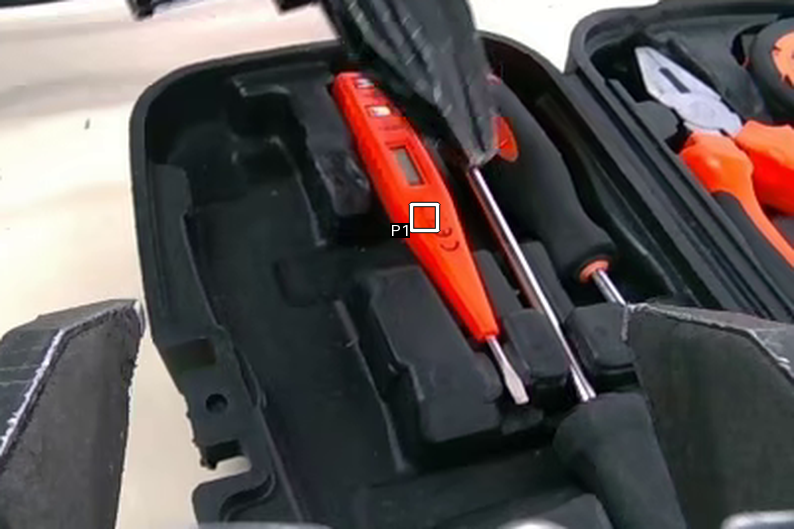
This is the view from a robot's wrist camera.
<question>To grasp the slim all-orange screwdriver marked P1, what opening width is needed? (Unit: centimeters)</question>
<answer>1.6 centimeters</answer>
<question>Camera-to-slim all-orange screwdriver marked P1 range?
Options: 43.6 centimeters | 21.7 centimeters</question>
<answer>21.7 centimeters</answer>
